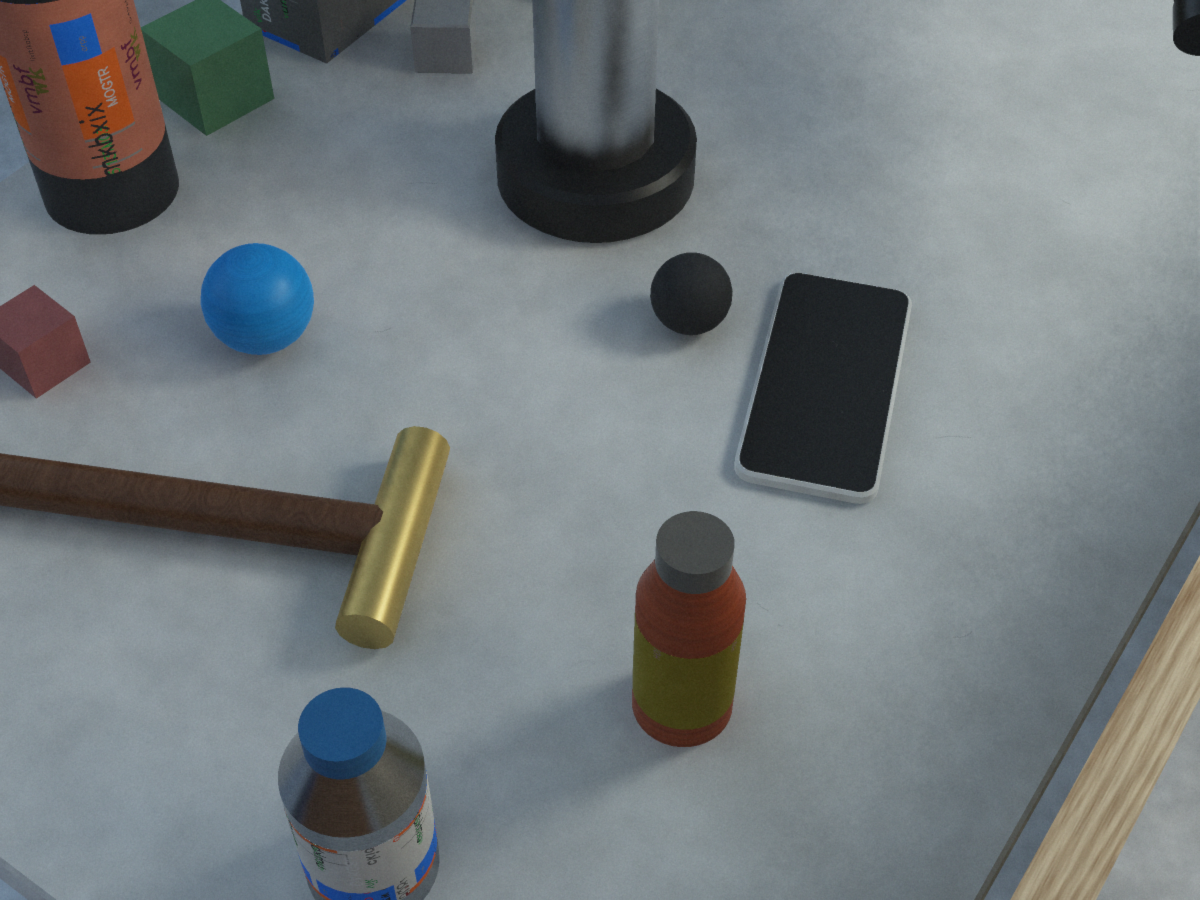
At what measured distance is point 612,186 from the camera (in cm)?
87.0

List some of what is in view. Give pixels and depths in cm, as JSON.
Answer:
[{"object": "bottle", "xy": [359, 801], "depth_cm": 57.6}, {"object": "phone", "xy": [825, 389], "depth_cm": 81.1}]

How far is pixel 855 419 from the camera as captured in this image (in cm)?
79.9

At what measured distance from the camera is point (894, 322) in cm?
84.2

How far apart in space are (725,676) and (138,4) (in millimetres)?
2253

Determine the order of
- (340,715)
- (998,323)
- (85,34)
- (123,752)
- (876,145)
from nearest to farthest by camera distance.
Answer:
(340,715) → (123,752) → (85,34) → (998,323) → (876,145)

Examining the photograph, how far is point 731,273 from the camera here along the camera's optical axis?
877 mm

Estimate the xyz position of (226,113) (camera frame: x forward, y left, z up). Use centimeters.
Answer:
(95.2, 22.1, 19.9)

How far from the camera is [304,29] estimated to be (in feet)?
3.230

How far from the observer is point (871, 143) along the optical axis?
94.8 cm

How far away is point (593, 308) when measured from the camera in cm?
85.9

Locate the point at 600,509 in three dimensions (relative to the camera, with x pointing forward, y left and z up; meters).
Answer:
(0.772, 0.000, -0.029)

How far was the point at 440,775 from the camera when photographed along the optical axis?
26.78 inches

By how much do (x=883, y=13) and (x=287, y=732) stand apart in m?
0.613

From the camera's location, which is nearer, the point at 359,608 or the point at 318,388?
the point at 359,608

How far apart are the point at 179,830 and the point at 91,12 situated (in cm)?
40.4

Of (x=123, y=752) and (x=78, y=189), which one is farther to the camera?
(x=78, y=189)

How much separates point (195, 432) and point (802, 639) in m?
0.317
